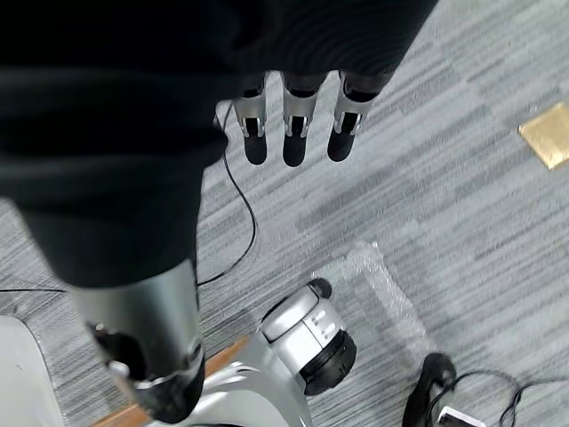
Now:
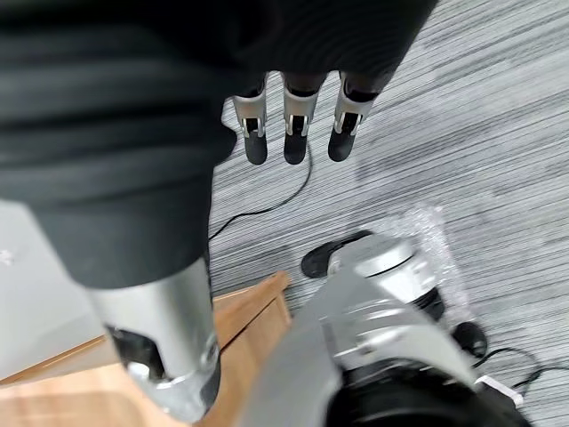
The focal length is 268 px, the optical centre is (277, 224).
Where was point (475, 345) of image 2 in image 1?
[443, 376]
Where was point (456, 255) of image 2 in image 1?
[402, 286]
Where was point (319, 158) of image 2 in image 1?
[262, 218]
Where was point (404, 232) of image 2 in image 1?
[351, 273]
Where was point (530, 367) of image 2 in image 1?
[504, 389]
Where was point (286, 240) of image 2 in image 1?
[244, 303]
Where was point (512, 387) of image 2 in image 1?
[498, 414]
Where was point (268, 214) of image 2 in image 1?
[223, 280]
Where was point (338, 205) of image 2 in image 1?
[287, 258]
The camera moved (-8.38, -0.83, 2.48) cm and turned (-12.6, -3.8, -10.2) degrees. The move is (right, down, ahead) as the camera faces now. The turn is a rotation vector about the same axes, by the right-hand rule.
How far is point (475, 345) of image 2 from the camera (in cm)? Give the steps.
In image 1: (443, 376)
Lens distortion: small
With the camera's turn undone = (443, 376) rotated by (12.6, 3.8, 10.2) degrees = (426, 336)
Parallax in x = 426 − 475 = -49 px
Pixels from centre = 426 − 277 = 149 px
Depth = (focal length × move right − pixels from centre × move ahead) ÷ parallax = (268 × (-8.38) − 149 × 2.48) ÷ (-49) = (-2245.84 − 369.52) ÷ (-49) = -2615.36 ÷ (-49) = 53.4 cm
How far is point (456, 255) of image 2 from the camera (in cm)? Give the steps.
In image 1: (402, 286)
Lens distortion: small
With the camera's turn undone = (402, 286) rotated by (12.6, 3.8, 10.2) degrees = (412, 250)
Parallax in x = 412 − 456 = -44 px
Pixels from centre = 412 − 277 = 135 px
Depth = (focal length × move right − pixels from centre × move ahead) ÷ parallax = (268 × (-8.38) − 135 × 2.48) ÷ (-44) = (-2245.84 − 334.8) ÷ (-44) = -2580.64 ÷ (-44) = 58.7 cm
